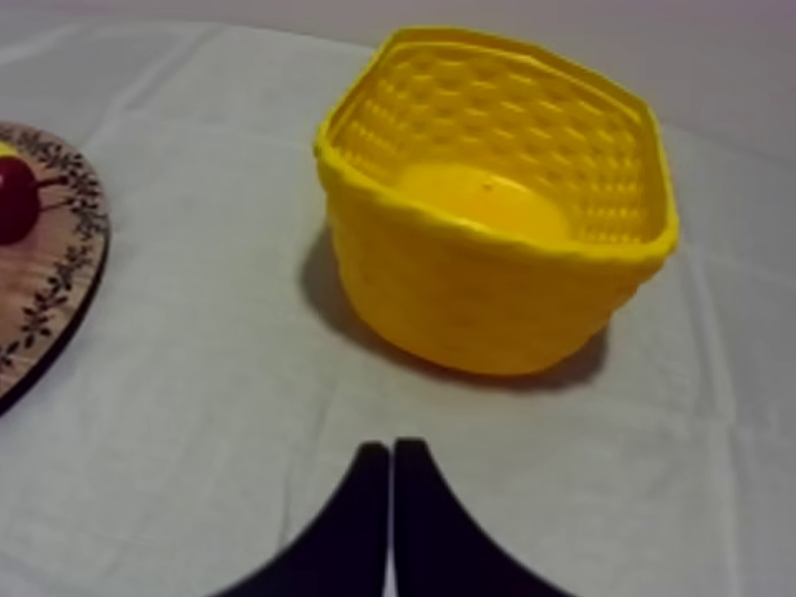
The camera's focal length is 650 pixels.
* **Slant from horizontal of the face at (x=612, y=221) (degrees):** 78 deg
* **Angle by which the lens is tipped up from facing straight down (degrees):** 45 deg
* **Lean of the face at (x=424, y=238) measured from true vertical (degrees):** 7 deg
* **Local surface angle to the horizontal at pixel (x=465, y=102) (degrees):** 81 deg
